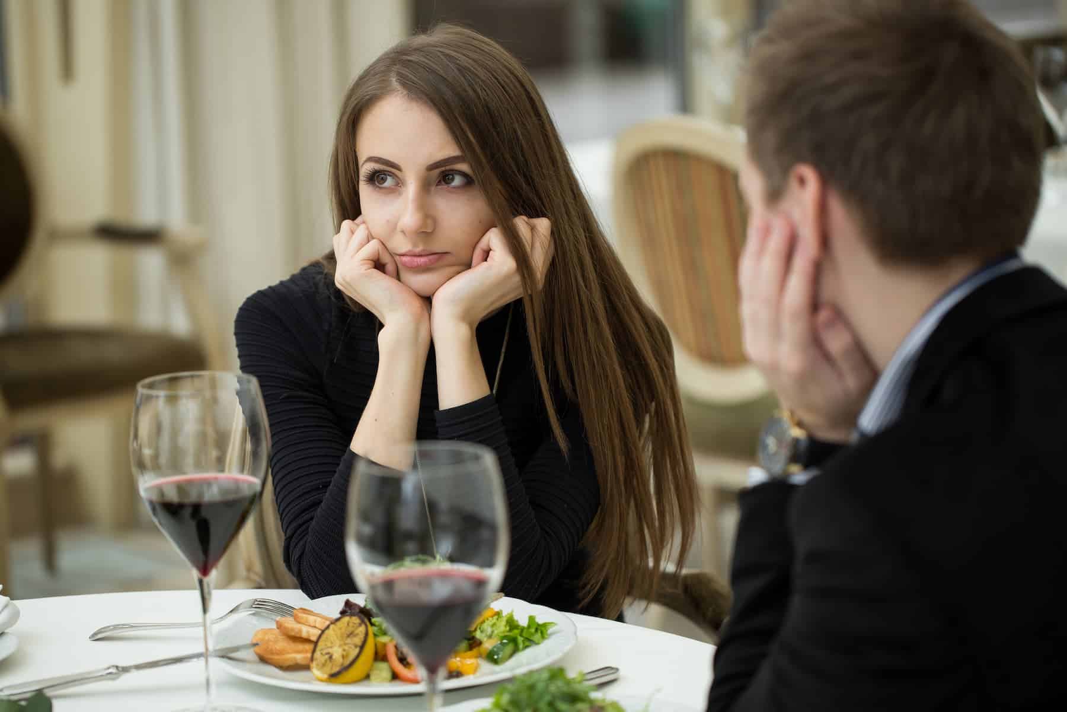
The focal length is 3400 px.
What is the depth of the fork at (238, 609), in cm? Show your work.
Edges: (89, 635), (295, 608)
Physical span ≈ 14.6 cm
Span in the image = √((295 - 89)² + (635 - 608)²) = 208 px
Distance = focal length × physical span / span in the image = 3400 × 14.6 / 208 = 238.7 cm
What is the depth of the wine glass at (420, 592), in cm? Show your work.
Edges: (430, 441), (430, 711)
Physical span ≈ 16.4 cm
Span in the image = 711 - 441 = 270 px
Distance = focal length × physical span / span in the image = 3400 × 16.4 / 270 = 206.5 cm
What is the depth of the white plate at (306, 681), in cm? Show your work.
Edges: (214, 640), (578, 640)
Physical span ≈ 24.4 cm
Span in the image = 578 - 214 = 364 px
Distance = focal length × physical span / span in the image = 3400 × 24.4 / 364 = 227.9 cm
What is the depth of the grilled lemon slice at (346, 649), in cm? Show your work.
Edges: (343, 615), (343, 684)
Physical span ≈ 4.6 cm
Span in the image = 684 - 615 = 69 px
Distance = focal length × physical span / span in the image = 3400 × 4.6 / 69 = 226.7 cm
